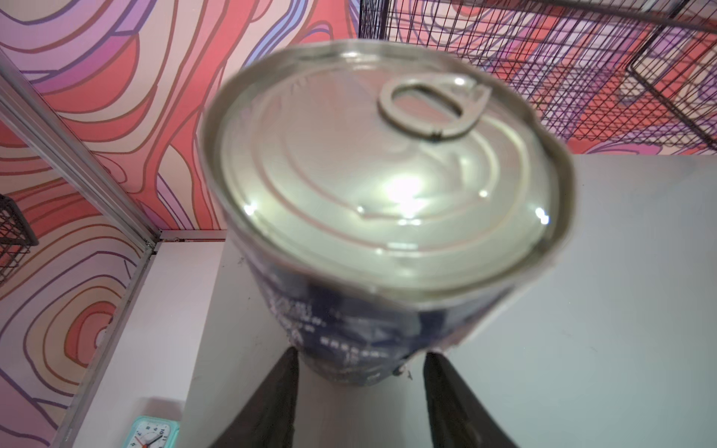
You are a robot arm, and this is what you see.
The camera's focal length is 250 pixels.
**From where this photo was taken, how far away is the surface at (596,395)? Reply in plain English.**
The distance from the camera to the surface at (596,395) is 124 mm.

**How far does the surface at (486,434) lie from the point of view of this shot? Reply in plain English.**
Along the camera's viewing axis, the surface at (486,434) is 58 mm out.

**Depth to the surface at (258,370), please. Reply in plain English.**
Along the camera's viewing axis, the surface at (258,370) is 117 mm out.

**Determine whether the surface at (648,413) or the surface at (156,134) is closer to the camera. Reply in plain English.**
In the comparison between the surface at (648,413) and the surface at (156,134), the closer to the camera is the surface at (648,413).

**Tell me how far into the scene the surface at (102,251) sits, measured from the camera. Reply in plain English.**
The surface at (102,251) sits 468 mm from the camera.

